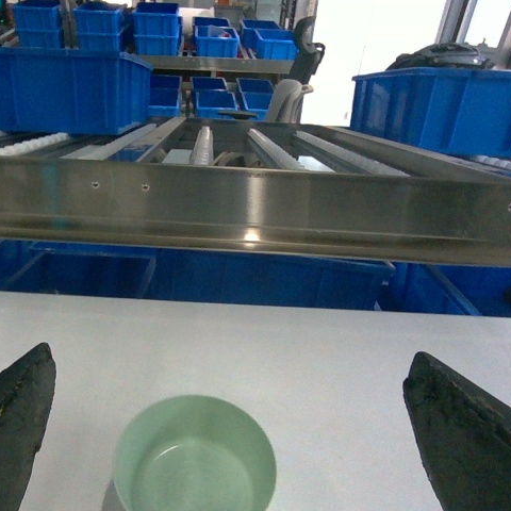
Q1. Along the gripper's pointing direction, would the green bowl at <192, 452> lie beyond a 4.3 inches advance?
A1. yes

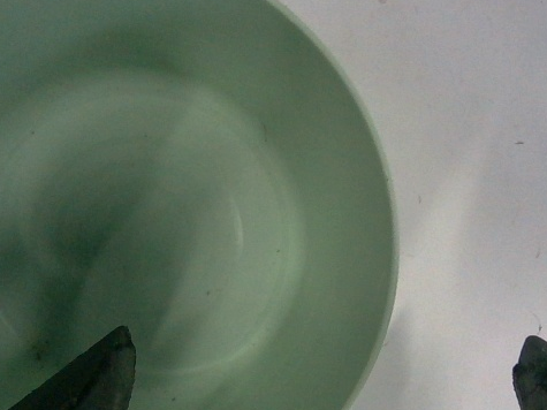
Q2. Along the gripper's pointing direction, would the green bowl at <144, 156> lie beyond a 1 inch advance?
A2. yes

